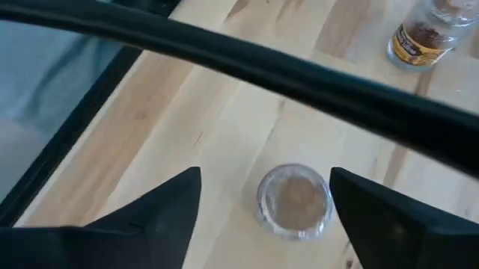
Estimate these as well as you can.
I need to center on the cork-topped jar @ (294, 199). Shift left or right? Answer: The answer is right.
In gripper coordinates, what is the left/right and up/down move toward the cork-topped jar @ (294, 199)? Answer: The gripper should go 2.7 cm to the right and 5.1 cm down.
